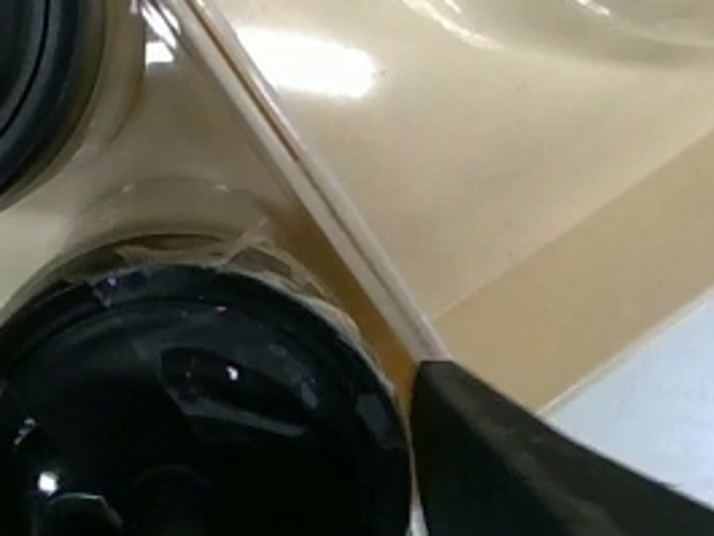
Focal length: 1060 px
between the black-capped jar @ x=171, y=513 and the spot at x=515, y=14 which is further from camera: The spot at x=515, y=14
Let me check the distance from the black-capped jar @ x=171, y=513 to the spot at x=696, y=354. 7.2 inches
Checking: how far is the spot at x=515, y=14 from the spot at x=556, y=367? 3.5 inches
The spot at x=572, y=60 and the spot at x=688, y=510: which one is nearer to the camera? The spot at x=688, y=510
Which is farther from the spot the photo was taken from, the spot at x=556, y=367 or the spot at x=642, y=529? The spot at x=556, y=367
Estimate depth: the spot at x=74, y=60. 4.8 inches
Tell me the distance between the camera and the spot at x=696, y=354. 10.3 inches
